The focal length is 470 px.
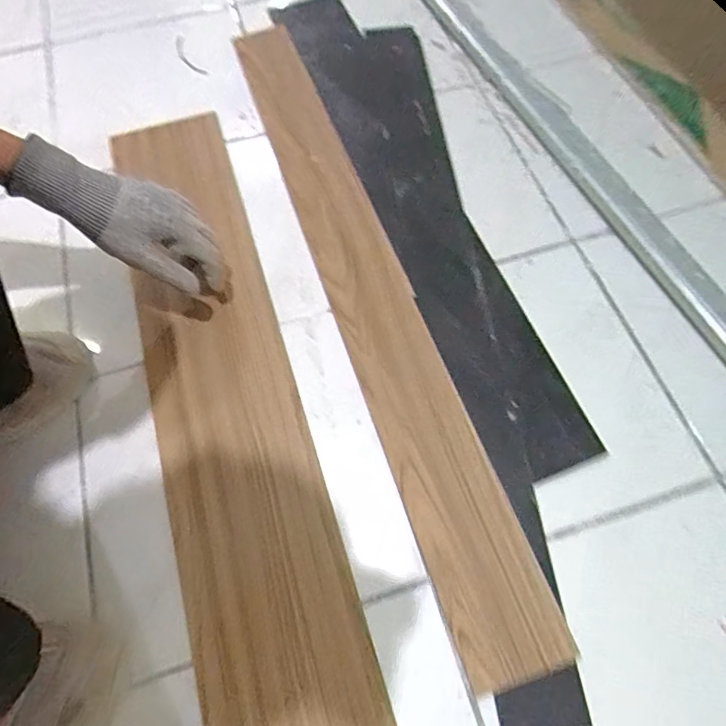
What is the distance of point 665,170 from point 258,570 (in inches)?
28.31

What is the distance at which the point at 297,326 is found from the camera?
54.5 cm

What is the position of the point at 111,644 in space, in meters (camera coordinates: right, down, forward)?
(-0.219, 0.245, 0.412)

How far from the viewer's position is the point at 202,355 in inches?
20.78

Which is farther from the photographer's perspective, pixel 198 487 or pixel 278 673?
pixel 198 487

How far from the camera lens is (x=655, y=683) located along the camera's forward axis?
41.2cm

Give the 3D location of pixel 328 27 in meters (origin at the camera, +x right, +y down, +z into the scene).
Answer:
(-0.056, -0.542, 0.765)

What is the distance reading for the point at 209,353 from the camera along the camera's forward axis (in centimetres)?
52.7

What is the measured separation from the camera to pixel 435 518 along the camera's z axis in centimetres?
45.6

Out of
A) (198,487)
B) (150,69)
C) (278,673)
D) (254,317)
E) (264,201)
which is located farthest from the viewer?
(150,69)

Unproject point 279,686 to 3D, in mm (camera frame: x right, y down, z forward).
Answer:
(-71, 277, 404)

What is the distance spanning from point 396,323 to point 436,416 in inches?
4.56

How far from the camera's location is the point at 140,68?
2.372 ft

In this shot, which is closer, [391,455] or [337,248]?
[391,455]

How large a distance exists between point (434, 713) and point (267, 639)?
0.506 feet

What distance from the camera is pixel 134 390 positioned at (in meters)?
0.52

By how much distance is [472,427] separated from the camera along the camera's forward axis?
1.585 feet

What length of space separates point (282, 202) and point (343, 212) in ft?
0.28

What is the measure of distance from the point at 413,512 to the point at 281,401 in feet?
0.58

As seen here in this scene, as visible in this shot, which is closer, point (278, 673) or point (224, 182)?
point (278, 673)

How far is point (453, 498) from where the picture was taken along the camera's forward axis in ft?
1.51

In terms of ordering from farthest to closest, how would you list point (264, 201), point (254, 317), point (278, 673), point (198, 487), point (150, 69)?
1. point (150, 69)
2. point (264, 201)
3. point (254, 317)
4. point (198, 487)
5. point (278, 673)

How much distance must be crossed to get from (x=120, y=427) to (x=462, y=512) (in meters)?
0.36
